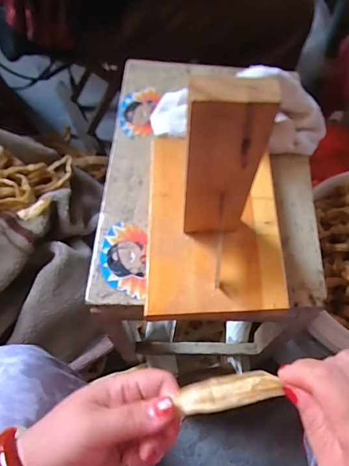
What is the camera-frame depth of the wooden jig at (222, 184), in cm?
32.3
